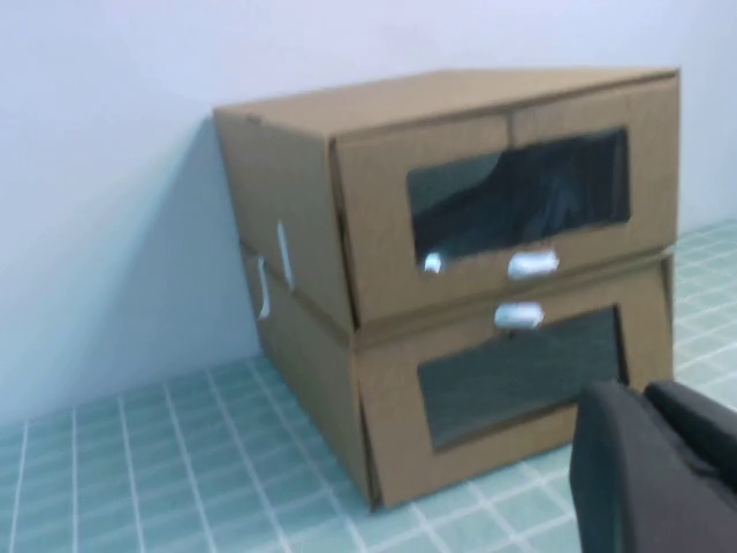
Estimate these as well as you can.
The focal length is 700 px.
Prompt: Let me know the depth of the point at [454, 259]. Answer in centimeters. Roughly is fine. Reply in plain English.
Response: Seen from the camera, the point at [454, 259] lies at a depth of 45 centimeters.

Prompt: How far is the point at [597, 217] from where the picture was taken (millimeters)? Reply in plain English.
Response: The distance between the lens and the point at [597, 217] is 488 millimeters.

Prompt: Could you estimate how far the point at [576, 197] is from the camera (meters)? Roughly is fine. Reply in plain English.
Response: From the viewpoint of this photo, the point at [576, 197] is 0.48 meters away.

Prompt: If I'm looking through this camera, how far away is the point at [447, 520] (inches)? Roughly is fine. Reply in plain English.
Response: From the lens, the point at [447, 520] is about 18 inches away.

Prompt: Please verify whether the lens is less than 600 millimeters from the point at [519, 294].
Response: yes

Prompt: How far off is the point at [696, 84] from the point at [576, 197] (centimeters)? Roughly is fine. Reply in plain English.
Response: As the crow flies, the point at [576, 197] to the point at [696, 84] is 53 centimeters.

